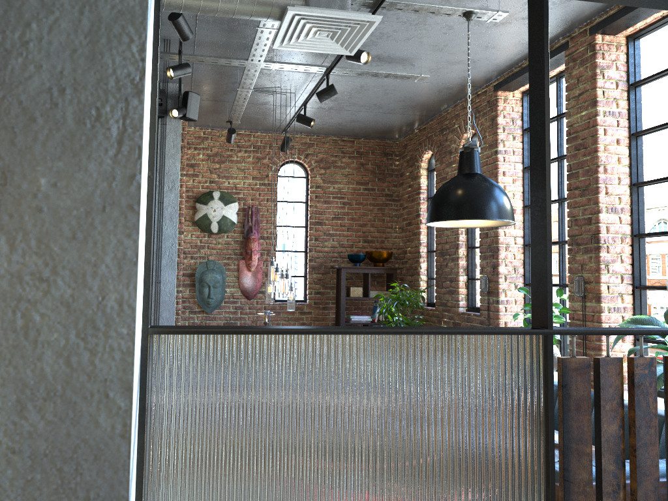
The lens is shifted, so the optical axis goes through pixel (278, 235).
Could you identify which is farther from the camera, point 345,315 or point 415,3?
point 345,315

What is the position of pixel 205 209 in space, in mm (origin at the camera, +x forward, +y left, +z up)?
(6768, 875, 313)

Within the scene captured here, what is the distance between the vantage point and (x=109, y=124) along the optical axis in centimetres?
81

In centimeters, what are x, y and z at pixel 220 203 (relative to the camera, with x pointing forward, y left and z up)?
(679, 70, 38)

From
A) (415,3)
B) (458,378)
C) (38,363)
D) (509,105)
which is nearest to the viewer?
(38,363)

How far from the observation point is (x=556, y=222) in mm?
4680

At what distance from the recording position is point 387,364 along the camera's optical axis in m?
1.00

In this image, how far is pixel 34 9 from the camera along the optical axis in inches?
31.6

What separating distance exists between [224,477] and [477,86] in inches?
202

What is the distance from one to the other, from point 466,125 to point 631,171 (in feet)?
6.38

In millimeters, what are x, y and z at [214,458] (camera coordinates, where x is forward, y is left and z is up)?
(940, 104, -364)

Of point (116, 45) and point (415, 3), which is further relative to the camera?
point (415, 3)

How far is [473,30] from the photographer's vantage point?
13.6ft

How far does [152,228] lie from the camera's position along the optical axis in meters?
0.94

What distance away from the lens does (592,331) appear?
106 centimetres

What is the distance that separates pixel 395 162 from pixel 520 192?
245 centimetres

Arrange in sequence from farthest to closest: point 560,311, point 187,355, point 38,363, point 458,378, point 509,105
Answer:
point 509,105 → point 560,311 → point 458,378 → point 187,355 → point 38,363

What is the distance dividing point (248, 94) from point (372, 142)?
254 cm

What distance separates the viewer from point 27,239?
0.78 meters

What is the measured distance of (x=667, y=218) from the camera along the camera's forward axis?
3611 mm

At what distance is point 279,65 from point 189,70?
0.76 m

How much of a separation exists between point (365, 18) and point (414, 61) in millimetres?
1909

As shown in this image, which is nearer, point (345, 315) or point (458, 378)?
point (458, 378)
